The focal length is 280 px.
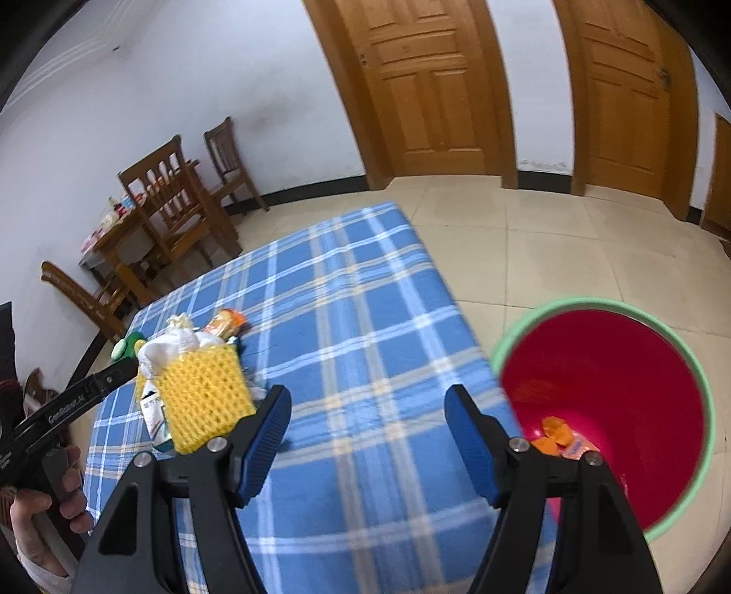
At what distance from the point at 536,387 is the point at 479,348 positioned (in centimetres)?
18.9

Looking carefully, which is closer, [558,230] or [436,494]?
[436,494]

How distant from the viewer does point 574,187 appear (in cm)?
119.3

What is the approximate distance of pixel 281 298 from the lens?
1.034ft

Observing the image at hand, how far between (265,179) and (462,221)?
1658mm

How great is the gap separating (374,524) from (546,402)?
0.330 meters

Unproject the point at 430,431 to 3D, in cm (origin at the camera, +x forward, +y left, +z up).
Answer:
(17.1, -4.2, -7.4)

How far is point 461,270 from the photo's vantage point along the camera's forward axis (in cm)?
107.5

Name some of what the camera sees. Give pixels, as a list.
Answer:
- yellow net (201, 393)

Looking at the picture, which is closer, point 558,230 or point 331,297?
point 331,297

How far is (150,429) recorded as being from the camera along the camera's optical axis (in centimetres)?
17.4

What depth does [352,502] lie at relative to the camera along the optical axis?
5.95 inches

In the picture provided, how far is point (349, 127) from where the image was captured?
148.9cm

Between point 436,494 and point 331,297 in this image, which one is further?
point 331,297

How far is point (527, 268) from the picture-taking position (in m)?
0.980

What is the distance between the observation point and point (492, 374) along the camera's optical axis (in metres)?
0.183

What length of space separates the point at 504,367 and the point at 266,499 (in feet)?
0.721

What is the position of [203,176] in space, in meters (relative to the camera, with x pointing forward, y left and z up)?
(2.148, 1.606, 1.388)
